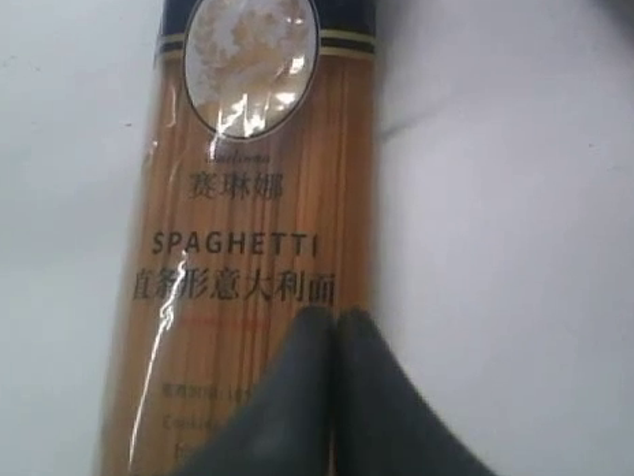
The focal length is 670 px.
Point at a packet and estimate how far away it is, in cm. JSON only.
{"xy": [257, 225], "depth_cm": 22.9}
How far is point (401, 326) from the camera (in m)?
0.24
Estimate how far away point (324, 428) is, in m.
0.09
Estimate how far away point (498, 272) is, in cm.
23.7
